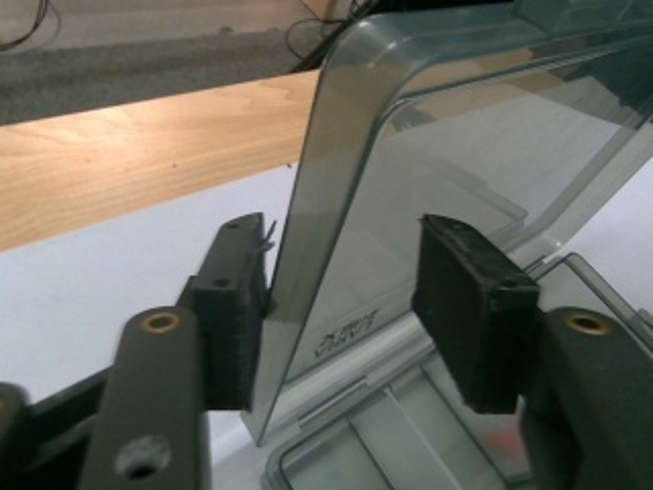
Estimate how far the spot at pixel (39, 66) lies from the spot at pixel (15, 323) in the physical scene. roughly 133.1 cm
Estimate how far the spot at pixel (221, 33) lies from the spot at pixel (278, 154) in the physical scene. roughly 141.7 cm
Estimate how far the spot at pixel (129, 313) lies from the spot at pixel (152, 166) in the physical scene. roughly 11.1 cm
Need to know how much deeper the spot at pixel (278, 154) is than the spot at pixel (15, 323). roughly 13.4 cm
